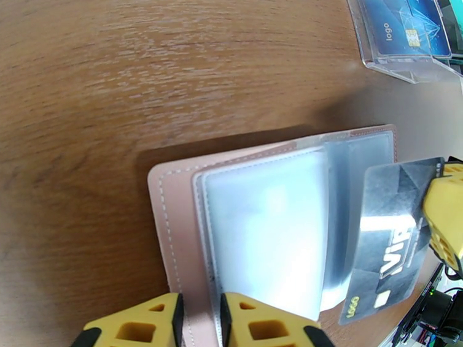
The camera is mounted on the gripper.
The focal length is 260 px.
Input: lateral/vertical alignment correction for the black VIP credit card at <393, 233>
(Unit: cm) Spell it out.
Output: Right by eight centimetres and up by two centimetres
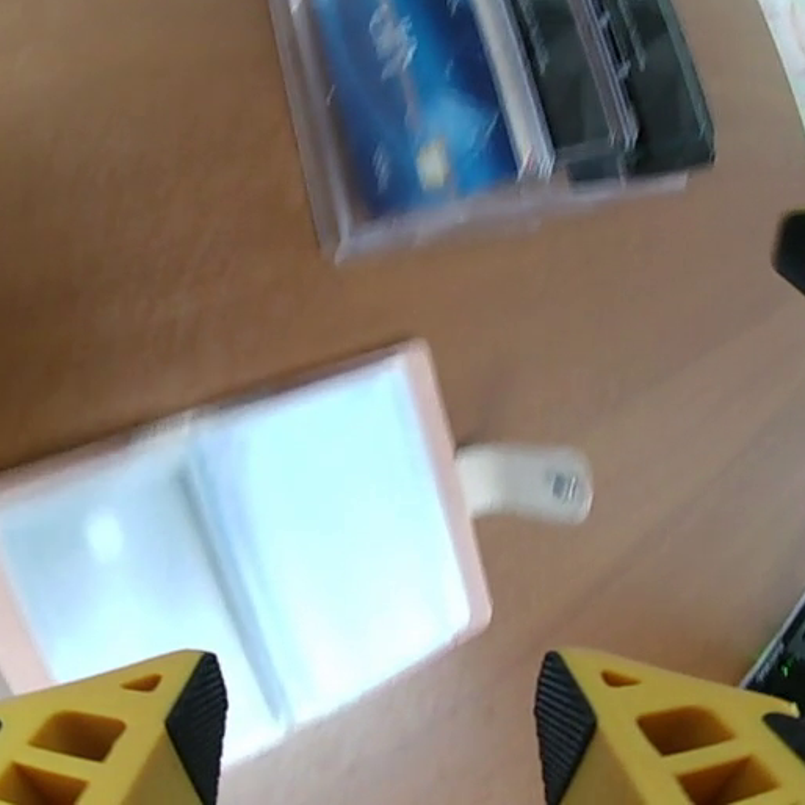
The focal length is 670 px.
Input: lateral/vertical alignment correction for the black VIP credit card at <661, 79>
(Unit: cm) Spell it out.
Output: Right by nine centimetres and up by seven centimetres
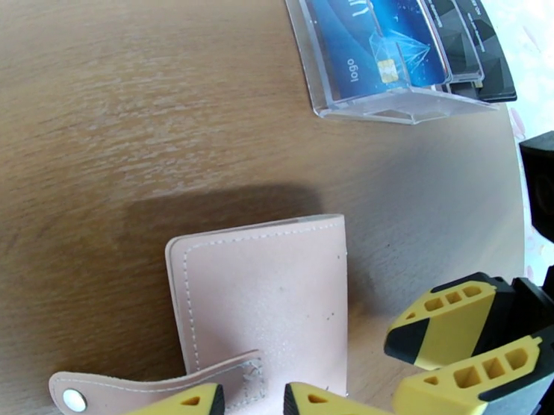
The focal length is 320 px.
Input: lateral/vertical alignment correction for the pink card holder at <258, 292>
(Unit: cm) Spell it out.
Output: Left by zero centimetres and up by two centimetres
